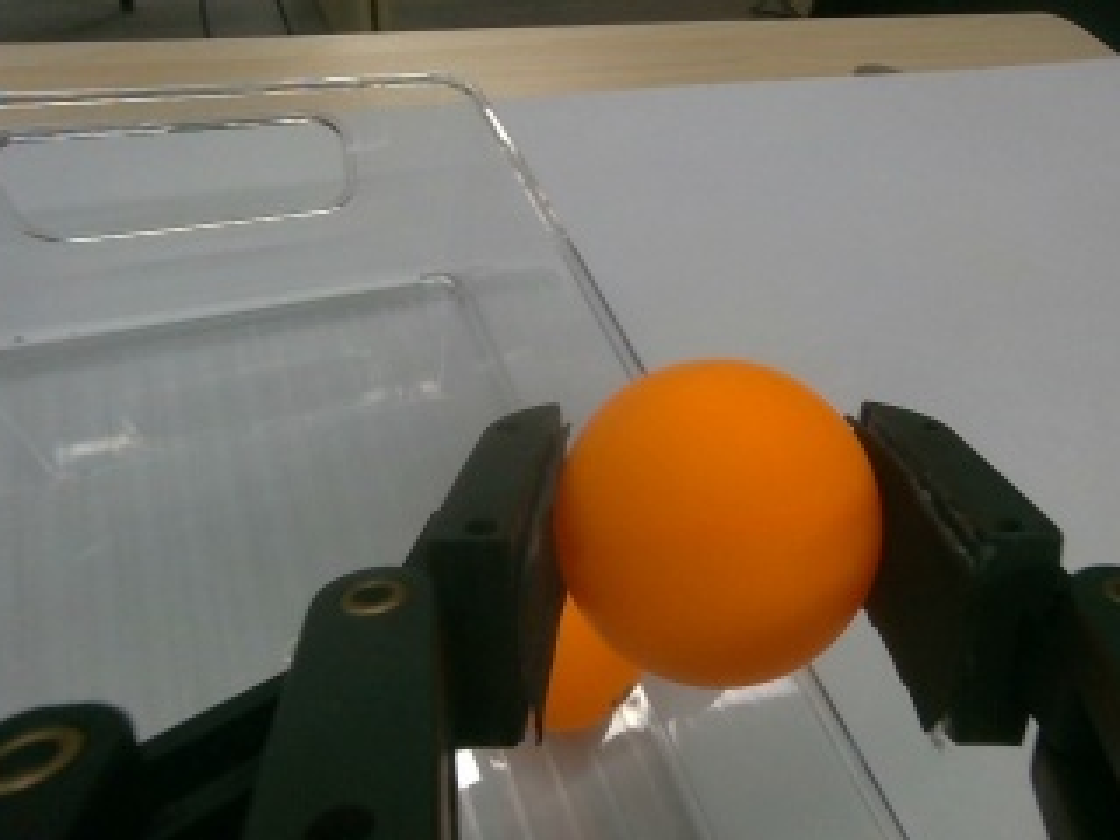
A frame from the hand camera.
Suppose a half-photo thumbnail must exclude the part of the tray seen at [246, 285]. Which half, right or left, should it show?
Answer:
right
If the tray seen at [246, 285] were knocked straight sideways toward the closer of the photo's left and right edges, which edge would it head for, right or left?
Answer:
left
